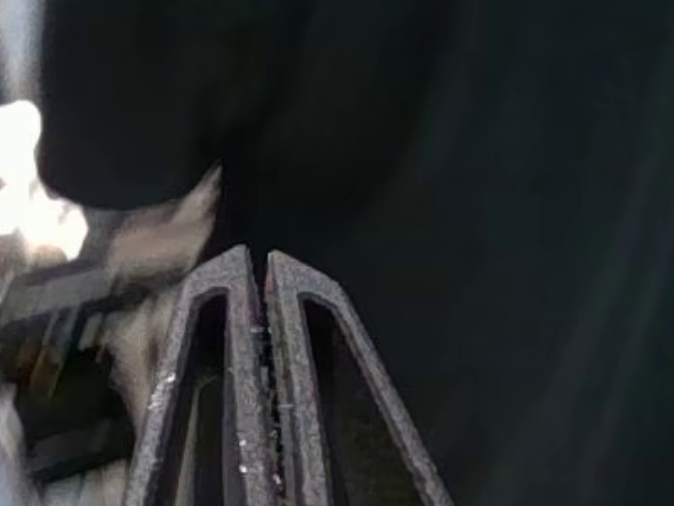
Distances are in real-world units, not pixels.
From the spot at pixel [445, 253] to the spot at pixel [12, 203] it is 0.852 m.
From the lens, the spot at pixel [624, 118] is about 0.541 m away.
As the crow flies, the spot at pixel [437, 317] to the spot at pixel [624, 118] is 0.128 m.
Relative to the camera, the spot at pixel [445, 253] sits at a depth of 0.556 m.
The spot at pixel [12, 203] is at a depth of 1.283 m.
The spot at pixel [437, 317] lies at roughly 0.570 m from the camera.
